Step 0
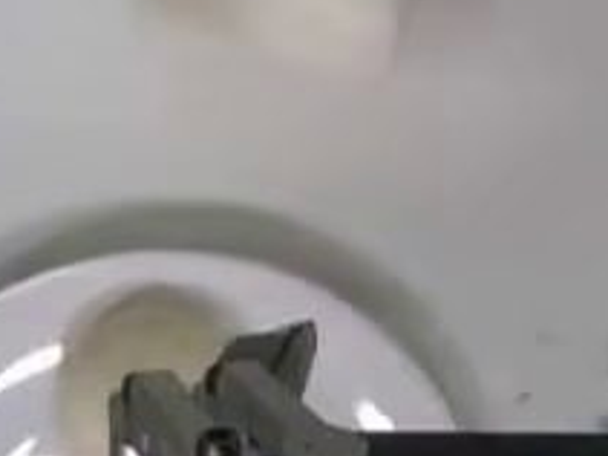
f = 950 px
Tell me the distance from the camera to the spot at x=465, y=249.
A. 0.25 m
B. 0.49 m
B.

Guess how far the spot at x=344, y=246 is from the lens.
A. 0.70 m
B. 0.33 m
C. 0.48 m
C.

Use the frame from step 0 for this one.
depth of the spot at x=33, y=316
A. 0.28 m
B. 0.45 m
B.

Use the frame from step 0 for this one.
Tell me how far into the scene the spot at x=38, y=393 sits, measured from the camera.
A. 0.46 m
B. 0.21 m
A.

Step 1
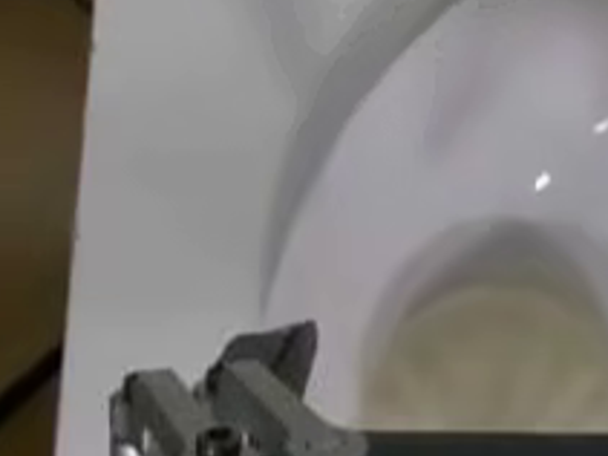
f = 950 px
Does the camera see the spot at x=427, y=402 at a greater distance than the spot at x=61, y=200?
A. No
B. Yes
A.

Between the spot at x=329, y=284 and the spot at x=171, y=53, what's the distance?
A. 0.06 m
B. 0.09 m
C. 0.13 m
B.

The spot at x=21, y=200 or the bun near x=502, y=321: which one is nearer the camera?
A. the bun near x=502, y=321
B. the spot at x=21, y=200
A.

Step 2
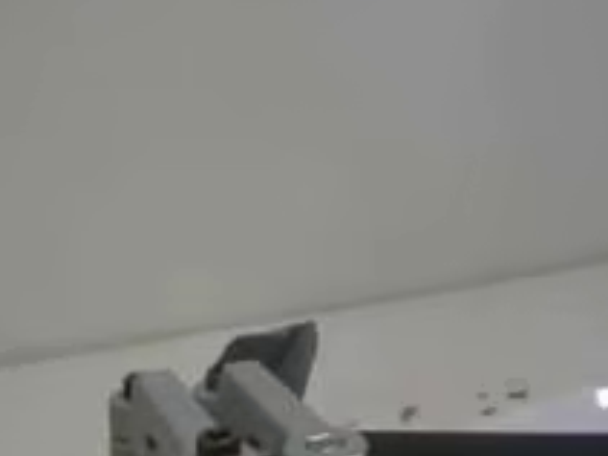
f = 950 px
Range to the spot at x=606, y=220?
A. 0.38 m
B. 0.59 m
B.

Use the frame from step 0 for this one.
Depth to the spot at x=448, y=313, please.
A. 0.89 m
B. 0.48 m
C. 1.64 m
B.

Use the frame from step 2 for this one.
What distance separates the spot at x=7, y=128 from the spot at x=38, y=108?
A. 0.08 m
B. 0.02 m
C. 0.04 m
B.

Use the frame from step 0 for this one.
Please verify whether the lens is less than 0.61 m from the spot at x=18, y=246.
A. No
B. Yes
B.

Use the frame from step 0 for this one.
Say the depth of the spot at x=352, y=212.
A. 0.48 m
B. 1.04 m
A.

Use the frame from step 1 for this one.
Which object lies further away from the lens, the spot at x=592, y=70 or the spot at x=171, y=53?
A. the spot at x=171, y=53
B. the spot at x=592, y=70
A.

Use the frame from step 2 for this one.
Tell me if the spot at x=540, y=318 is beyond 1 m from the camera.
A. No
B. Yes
A.

